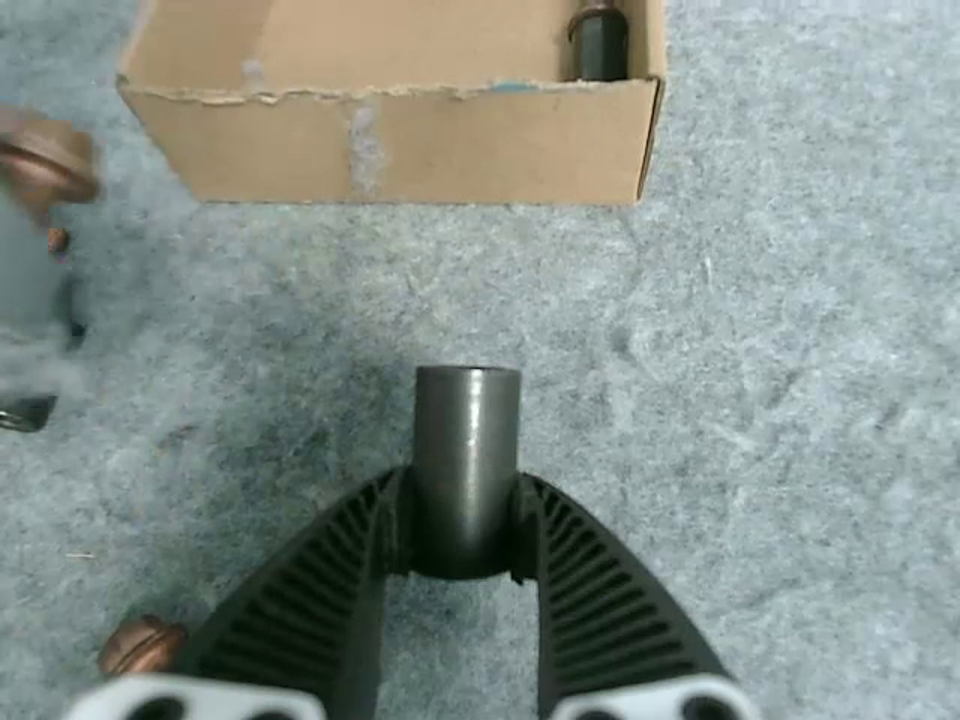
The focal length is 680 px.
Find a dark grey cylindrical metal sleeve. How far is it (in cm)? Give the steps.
Position in the image: (468, 405)
Endpoints: (460, 578), (467, 368)
Span in pixels = √((467 - 460)² + (578 - 368)²) = 210 px
Physical span ≈ 3.3 cm
Depth = focal length · physical span / span in pixels = 680 · 3.3 / 210 = 10.7 cm
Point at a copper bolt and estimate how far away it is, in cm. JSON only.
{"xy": [141, 645], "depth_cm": 15.7}
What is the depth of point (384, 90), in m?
0.184
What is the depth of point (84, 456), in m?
0.194
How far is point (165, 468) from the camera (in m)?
0.191
